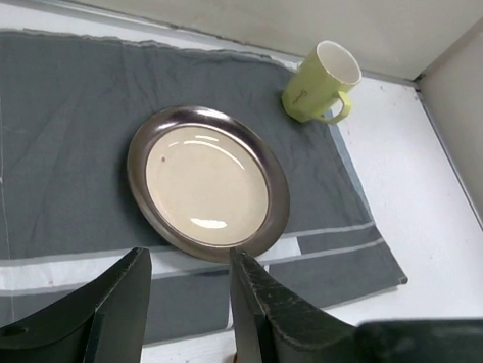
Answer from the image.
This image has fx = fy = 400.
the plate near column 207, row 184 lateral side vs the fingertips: right
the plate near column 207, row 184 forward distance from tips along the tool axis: 271 mm
